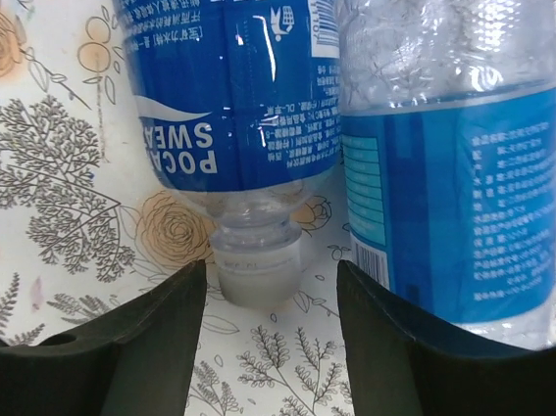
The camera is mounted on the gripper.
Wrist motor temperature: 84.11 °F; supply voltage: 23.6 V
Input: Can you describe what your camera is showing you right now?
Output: Two clear plastic bottles with blue labels are side by side on a pale surface printed with flowers and leafy sprigs. The left one is a Pocari Sweat bottle, upside down in view, with its whitish cap between my two black gripper fingers. The other bottle is on the right and partly out of view.
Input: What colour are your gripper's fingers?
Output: Black
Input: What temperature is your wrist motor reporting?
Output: My wrist motor is reporting 84.11 °F.
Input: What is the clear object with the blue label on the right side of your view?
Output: A plastic bottle
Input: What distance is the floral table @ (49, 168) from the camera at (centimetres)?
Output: about 16.3 cm
